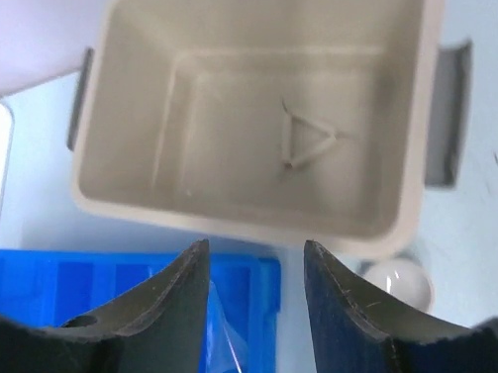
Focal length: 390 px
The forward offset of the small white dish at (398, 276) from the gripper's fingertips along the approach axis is ten centimetres.
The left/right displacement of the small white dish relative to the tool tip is fourteen centimetres right.
